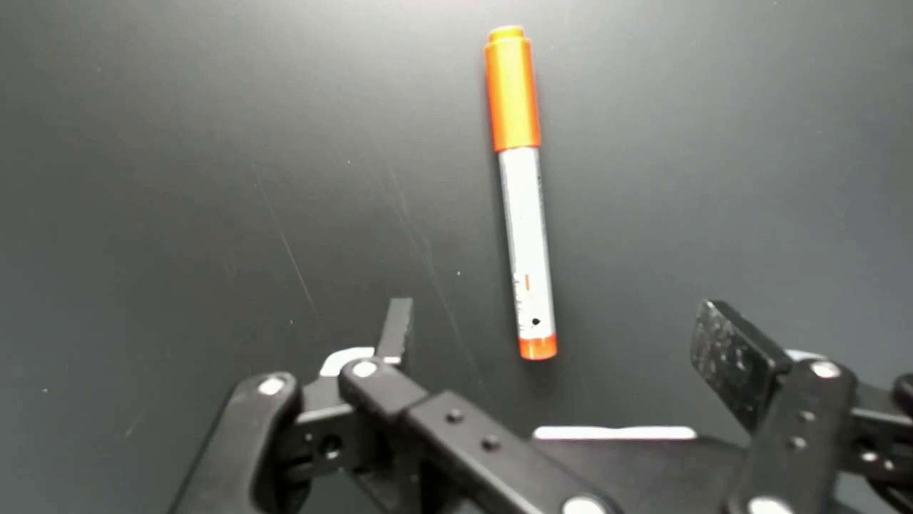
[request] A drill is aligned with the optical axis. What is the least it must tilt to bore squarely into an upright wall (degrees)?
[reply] 83
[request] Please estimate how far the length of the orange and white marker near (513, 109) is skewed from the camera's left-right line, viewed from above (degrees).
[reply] 83
